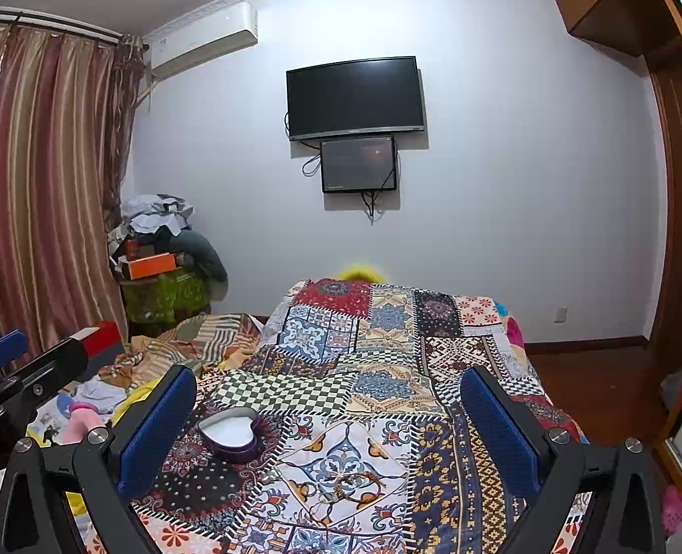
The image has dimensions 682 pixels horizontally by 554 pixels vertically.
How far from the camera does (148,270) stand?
149.1cm

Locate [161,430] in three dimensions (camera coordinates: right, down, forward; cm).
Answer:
(-5.5, 4.7, 7.6)

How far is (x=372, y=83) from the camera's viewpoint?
4.656 ft

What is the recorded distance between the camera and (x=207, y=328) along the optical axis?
1257mm

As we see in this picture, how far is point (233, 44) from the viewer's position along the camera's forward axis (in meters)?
1.507

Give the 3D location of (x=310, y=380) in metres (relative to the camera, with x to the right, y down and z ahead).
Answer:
(-0.058, 0.199, 0.574)

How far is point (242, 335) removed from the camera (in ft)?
3.992

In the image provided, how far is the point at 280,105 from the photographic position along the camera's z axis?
5.277 ft

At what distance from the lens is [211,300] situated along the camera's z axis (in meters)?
2.038

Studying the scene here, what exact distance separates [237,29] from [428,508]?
2.223 meters

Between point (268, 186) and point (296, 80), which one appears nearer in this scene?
point (296, 80)

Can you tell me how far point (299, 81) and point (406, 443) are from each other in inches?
69.00

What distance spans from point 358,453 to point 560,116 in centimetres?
191.9

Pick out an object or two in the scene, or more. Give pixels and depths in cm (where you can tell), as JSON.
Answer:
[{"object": "bed", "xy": [463, 402]}, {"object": "thin bracelets", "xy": [347, 485]}, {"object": "heart box", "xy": [231, 432], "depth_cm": 41.6}]

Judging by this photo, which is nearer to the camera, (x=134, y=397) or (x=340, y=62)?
(x=134, y=397)

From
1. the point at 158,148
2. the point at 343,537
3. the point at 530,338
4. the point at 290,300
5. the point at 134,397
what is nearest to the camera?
the point at 343,537

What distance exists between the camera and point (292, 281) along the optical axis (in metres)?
1.874

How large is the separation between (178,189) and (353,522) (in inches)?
84.49
